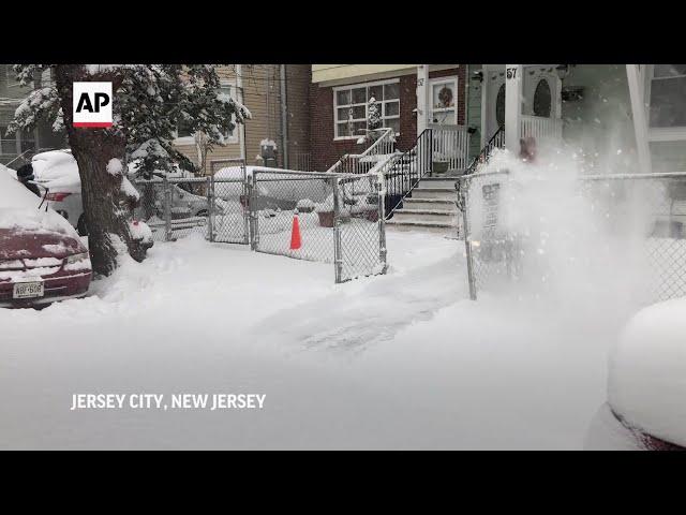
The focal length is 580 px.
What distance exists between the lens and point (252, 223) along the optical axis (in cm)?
1050

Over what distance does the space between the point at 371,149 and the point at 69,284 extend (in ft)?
37.4

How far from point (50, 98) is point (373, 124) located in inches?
366

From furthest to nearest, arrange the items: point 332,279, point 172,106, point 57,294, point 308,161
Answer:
1. point 308,161
2. point 172,106
3. point 332,279
4. point 57,294

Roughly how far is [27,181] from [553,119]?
10.9m

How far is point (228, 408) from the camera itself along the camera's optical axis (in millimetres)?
4312

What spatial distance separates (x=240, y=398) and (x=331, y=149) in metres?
16.4

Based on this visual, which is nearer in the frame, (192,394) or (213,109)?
(192,394)

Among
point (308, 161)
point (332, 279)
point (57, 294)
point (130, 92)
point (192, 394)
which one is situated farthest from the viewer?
point (308, 161)

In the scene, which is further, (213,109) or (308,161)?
(308,161)

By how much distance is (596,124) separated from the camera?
13.1 metres

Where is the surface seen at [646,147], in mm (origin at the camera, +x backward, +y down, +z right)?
(-11000, -2095, 5794)

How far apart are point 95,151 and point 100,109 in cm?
103

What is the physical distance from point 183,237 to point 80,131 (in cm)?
417

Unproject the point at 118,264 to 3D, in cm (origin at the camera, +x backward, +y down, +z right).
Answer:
(-870, 11, -339)

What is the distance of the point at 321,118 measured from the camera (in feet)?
66.7

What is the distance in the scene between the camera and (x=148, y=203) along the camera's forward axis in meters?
12.7

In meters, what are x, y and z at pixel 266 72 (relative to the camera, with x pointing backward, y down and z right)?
(-22.23, -7.13, -2.95)

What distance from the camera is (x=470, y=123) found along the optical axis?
15.3 meters

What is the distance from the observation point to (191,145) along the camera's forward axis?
22.3 metres

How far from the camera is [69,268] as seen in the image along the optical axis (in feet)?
22.6

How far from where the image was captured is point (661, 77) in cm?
1199
